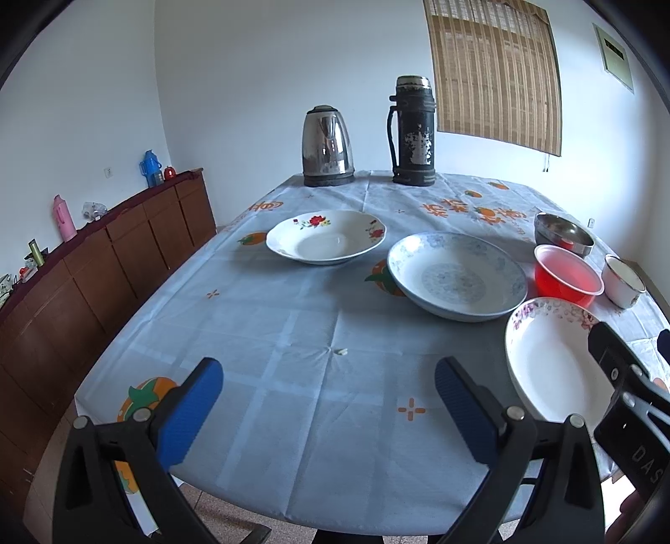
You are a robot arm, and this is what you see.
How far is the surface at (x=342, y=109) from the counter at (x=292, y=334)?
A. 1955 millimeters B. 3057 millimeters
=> A. 1955 millimeters
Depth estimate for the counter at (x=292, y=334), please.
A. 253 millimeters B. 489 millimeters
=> A. 253 millimeters
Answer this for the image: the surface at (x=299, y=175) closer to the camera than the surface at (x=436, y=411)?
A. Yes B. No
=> B. No
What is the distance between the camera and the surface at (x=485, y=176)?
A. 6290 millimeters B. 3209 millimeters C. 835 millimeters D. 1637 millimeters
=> D. 1637 millimeters
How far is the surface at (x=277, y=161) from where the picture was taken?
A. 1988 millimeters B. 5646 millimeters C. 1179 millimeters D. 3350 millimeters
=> A. 1988 millimeters
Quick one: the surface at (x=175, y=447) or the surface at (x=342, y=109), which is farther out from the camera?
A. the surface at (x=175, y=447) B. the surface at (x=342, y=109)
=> B. the surface at (x=342, y=109)
